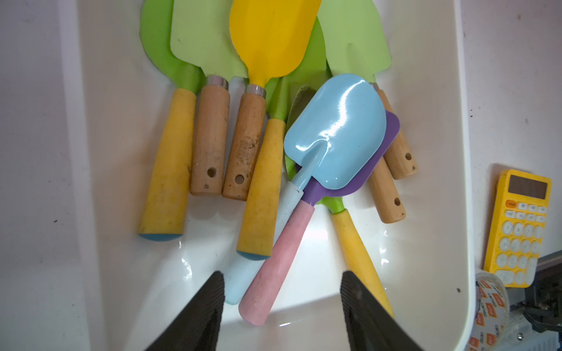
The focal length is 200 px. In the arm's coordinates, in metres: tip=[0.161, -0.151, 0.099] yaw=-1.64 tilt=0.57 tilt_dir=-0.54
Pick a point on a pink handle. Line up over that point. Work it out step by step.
Pink handle: at (275, 264)
Where the gripper would land: (266, 255)
Gap right in the image ≈ 0.013 m
Gap up in the image ≈ -0.017 m
Image right, in the arm's axes = (cos(yaw), sin(yaw)) = (cos(-1.64), sin(-1.64)) = (-0.069, -0.998)
Image up, in the arm's axes = (-sin(yaw), cos(yaw)) = (0.998, -0.069)
Move = gap right × image right + gap up × image up = 0.013 × (-0.069, -0.998) + (-0.017) × (0.998, -0.069) = (-0.018, -0.012) m
Goal = tip + move = (0.161, -0.151) + (-0.018, -0.012) = (0.143, -0.163) m
Distance to move = √((-0.018)² + (-0.012)²) = 0.022 m
Lined up to begin with (within 0.02 m)? 0.022 ≥ 0.02, so no
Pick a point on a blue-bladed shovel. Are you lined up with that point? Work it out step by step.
Blue-bladed shovel: at (334, 130)
Where the gripper would land: (266, 255)
Gap right in the image ≈ 0.058 m
Gap up in the image ≈ 0.083 m
Image right, in the arm's axes = (cos(yaw), sin(yaw)) = (cos(-1.64), sin(-1.64)) = (-0.069, -0.998)
Image up, in the arm's axes = (-sin(yaw), cos(yaw)) = (0.998, -0.069)
Move = gap right × image right + gap up × image up = 0.058 × (-0.069, -0.998) + 0.083 × (0.998, -0.069) = (0.079, -0.064) m
Goal = tip + move = (0.161, -0.151) + (0.079, -0.064) = (0.240, -0.215) m
Distance to move = √(0.079² + (-0.064)²) = 0.102 m
Lined up (within 0.02 m)? 0.102 ≥ 0.02, so no
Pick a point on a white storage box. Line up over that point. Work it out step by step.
White storage box: at (440, 152)
Where the gripper would land: (266, 255)
Gap right in the image ≈ 0.146 m
Gap up in the image ≈ 0.067 m
Image right, in the arm's axes = (cos(yaw), sin(yaw)) = (cos(-1.64), sin(-1.64)) = (-0.069, -0.998)
Image up, in the arm's axes = (-sin(yaw), cos(yaw)) = (0.998, -0.069)
Move = gap right × image right + gap up × image up = 0.146 × (-0.069, -0.998) + 0.067 × (0.998, -0.069) = (0.057, -0.150) m
Goal = tip + move = (0.161, -0.151) + (0.057, -0.150) = (0.218, -0.301) m
Distance to move = √(0.057² + (-0.150)²) = 0.160 m
Lined up to begin with (within 0.02 m)? 0.160 ≥ 0.02, so no
